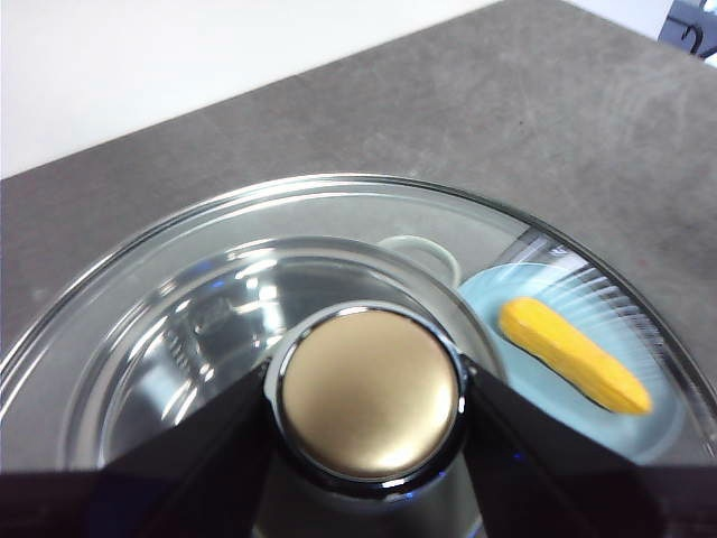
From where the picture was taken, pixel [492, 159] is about 63.0 centimetres away.
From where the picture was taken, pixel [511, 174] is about 61.3 centimetres away.
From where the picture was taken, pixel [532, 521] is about 8.4 centimetres away.
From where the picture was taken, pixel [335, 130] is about 66.5 centimetres away.
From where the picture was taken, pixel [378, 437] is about 9.3 centimetres away.
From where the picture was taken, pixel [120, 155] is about 62.5 centimetres away.
